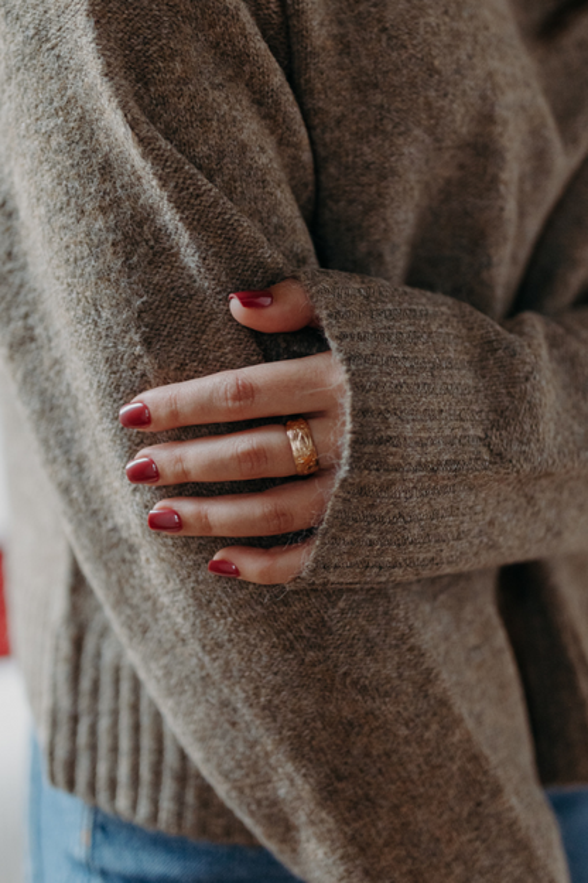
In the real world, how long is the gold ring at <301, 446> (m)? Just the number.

0.020

